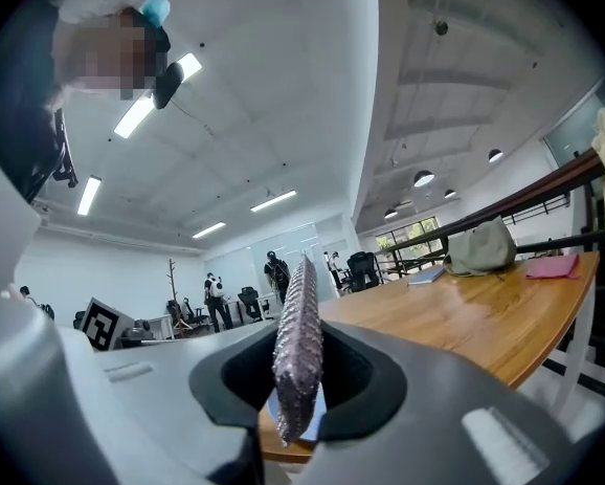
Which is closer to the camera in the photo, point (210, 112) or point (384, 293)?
point (384, 293)

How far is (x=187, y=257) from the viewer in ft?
14.936

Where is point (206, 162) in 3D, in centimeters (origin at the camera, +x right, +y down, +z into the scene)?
(-197.2, -165.4, 277.5)

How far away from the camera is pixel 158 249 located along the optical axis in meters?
3.694

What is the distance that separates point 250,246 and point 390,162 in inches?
183.45

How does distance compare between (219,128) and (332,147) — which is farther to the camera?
(332,147)

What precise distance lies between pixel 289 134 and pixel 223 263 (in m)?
4.076

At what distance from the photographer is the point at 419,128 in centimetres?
268.6

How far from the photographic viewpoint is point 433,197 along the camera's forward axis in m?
4.693

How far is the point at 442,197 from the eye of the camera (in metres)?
4.600

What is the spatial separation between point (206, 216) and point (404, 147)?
19.113 ft

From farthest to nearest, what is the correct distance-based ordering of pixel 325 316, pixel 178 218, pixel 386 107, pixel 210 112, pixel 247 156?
pixel 178 218 > pixel 247 156 > pixel 210 112 > pixel 386 107 > pixel 325 316

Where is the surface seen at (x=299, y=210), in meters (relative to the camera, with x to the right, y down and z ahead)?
(-0.074, -0.931, 4.478)

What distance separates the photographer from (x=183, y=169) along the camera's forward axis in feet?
8.730

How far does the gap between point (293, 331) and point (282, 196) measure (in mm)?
3554

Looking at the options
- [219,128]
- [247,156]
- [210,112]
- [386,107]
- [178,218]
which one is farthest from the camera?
[178,218]

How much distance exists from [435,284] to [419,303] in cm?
19.7

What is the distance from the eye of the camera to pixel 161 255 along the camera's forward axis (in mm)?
3749

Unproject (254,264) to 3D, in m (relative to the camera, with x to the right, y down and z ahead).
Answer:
(-1.395, 0.645, 4.497)

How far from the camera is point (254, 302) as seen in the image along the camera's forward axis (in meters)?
3.258

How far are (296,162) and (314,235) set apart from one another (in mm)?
1949

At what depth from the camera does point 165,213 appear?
356.3cm

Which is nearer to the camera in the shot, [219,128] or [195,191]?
[219,128]
